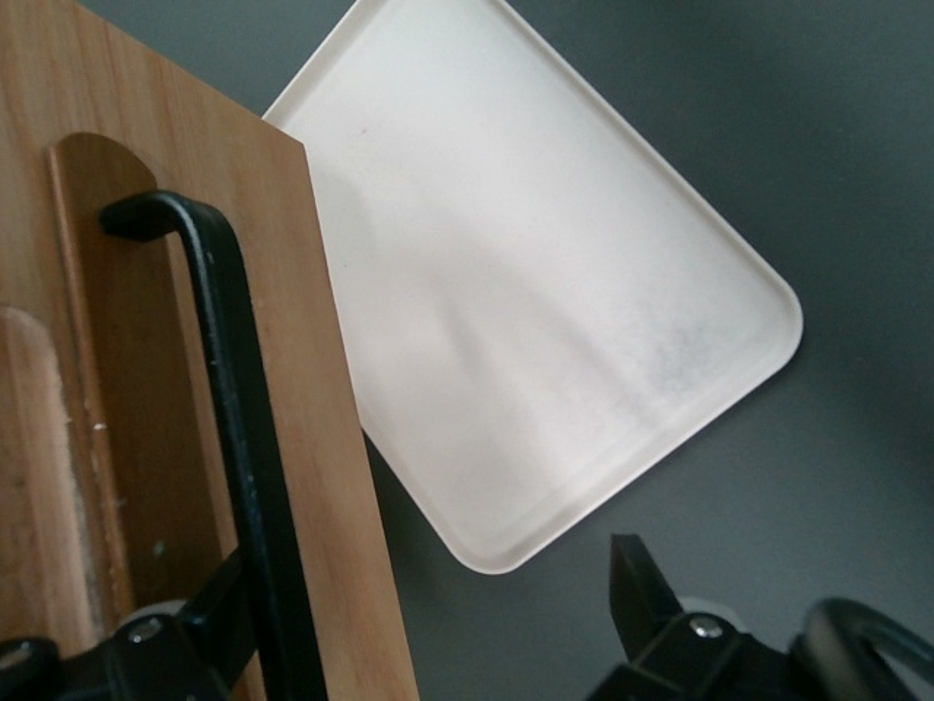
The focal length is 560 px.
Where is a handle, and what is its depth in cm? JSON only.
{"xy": [143, 218], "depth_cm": 14.1}
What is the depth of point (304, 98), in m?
0.436
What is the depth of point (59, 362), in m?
0.128
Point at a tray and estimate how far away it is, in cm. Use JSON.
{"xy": [552, 313], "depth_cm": 37.1}
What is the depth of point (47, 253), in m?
0.132
